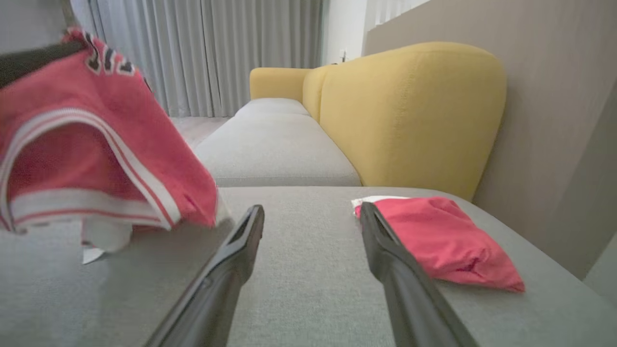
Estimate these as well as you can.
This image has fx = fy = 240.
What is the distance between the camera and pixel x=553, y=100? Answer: 48.7 cm
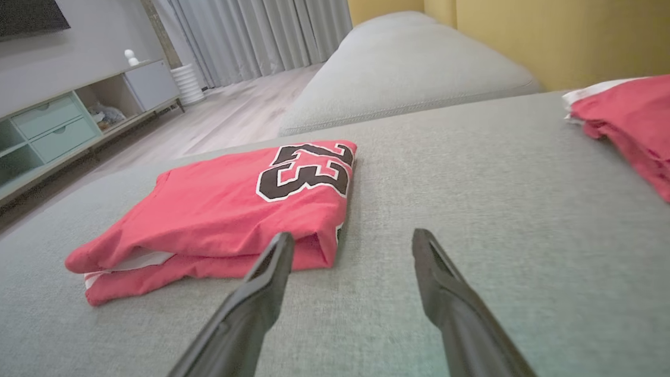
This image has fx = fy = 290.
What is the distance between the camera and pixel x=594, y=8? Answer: 43.6 cm
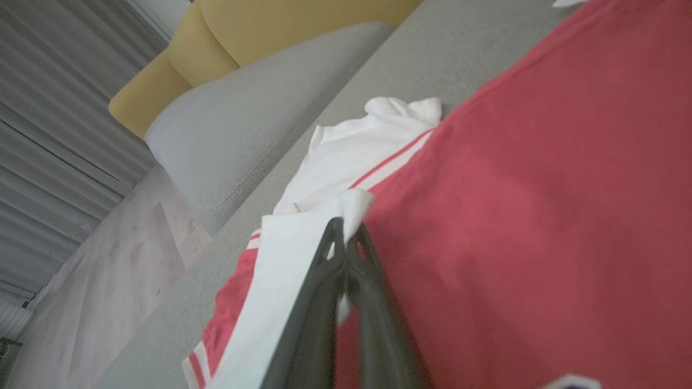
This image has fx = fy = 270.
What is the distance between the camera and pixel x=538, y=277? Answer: 8.0 cm
